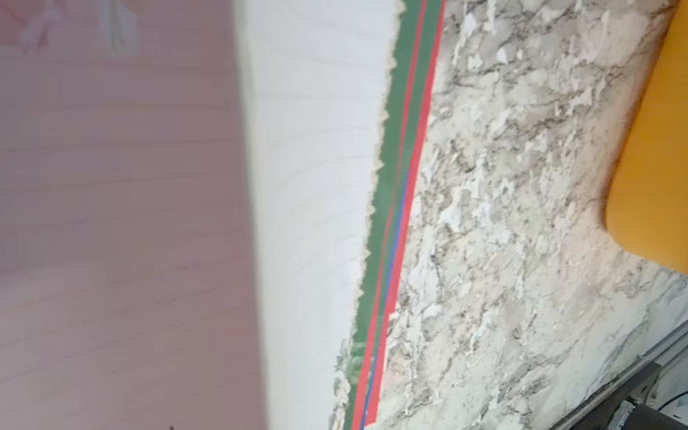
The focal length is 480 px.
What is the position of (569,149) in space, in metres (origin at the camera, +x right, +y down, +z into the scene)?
(0.125, -0.033, 0.299)

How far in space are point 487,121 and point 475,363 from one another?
14.0cm

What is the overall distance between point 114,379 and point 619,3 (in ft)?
0.995

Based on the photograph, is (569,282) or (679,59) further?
(569,282)

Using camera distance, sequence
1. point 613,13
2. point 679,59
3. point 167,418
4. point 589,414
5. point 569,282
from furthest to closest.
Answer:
1. point 589,414
2. point 569,282
3. point 679,59
4. point 613,13
5. point 167,418

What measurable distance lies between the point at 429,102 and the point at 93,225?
0.444ft

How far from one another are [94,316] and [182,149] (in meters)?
0.050

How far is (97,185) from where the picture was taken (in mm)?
116

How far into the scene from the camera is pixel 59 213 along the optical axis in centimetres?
11.1

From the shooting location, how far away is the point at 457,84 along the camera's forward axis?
0.699 ft

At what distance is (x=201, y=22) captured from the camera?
0.126 metres

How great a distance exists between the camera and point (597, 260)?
382 millimetres

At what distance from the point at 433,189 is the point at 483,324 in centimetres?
10.7

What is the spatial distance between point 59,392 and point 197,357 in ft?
0.142

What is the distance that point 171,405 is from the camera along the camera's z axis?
0.148 metres

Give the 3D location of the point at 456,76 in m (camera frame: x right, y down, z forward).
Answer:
(0.044, -0.052, 0.211)

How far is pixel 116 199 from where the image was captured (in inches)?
4.73

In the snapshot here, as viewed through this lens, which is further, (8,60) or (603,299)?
(603,299)

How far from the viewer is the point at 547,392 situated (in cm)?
39.5

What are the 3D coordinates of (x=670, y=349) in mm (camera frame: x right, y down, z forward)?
(383, 155, 625)

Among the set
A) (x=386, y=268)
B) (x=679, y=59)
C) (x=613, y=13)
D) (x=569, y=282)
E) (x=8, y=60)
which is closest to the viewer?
(x=8, y=60)

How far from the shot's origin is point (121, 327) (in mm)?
130

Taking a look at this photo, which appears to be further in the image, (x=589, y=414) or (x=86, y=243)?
(x=589, y=414)
